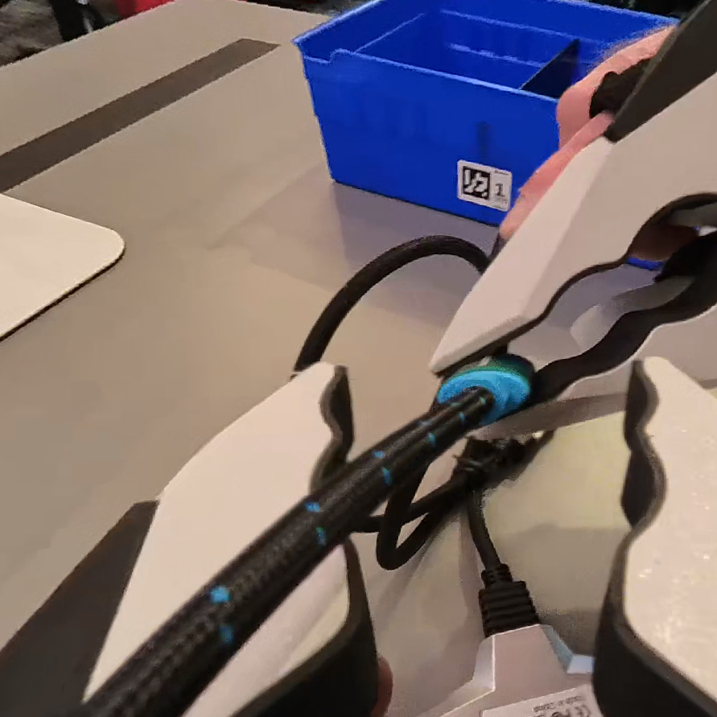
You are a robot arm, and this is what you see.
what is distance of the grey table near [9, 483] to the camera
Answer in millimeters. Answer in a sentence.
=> From the lens, the grey table near [9, 483] is about 339 millimeters away.
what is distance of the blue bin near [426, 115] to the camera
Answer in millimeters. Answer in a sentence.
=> The distance from the camera to the blue bin near [426, 115] is 452 millimeters.
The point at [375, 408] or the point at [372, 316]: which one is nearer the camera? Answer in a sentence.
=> Measured from the camera, the closer of the point at [375, 408] and the point at [372, 316] is the point at [375, 408].
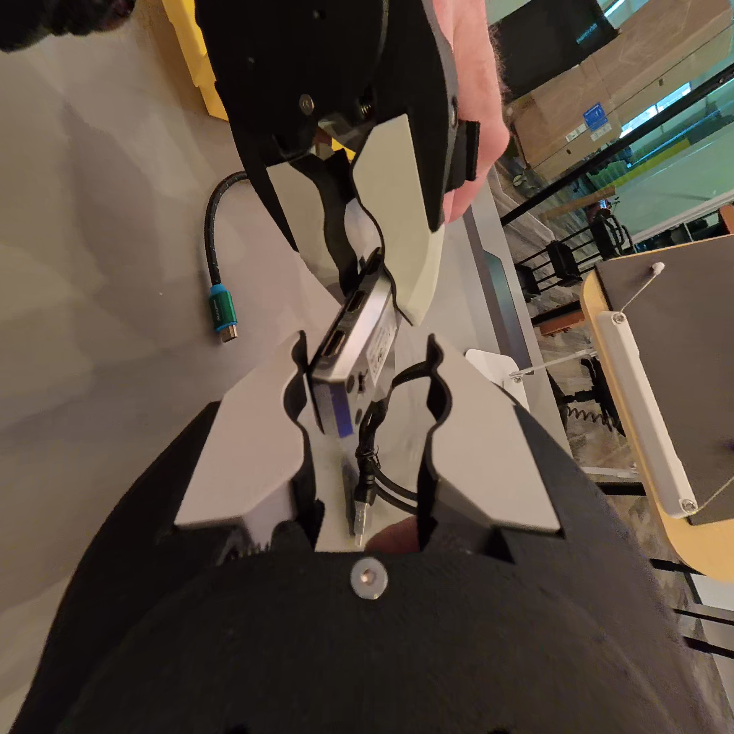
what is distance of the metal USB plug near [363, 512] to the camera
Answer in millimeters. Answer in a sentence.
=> From the lens, the metal USB plug near [363, 512] is about 256 millimeters away.
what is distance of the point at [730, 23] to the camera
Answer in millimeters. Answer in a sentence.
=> The distance from the camera to the point at [730, 23] is 2236 millimeters.
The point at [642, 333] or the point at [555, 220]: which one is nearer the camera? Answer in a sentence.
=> Measured from the camera, the closer of the point at [642, 333] and the point at [555, 220] is the point at [642, 333].
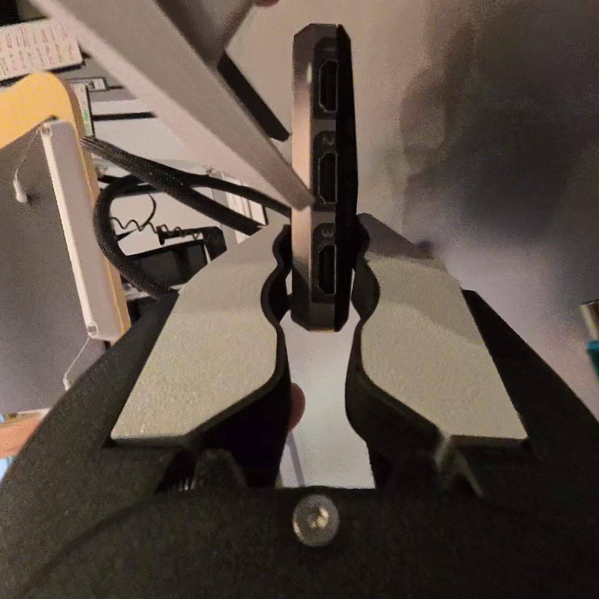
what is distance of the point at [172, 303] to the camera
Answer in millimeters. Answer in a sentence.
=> From the lens, the point at [172, 303] is about 92 millimeters away.
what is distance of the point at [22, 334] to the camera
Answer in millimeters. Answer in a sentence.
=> The distance from the camera to the point at [22, 334] is 447 millimeters.
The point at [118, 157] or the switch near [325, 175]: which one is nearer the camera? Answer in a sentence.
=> Measured from the camera, the closer of the point at [118, 157] and the switch near [325, 175] is the switch near [325, 175].
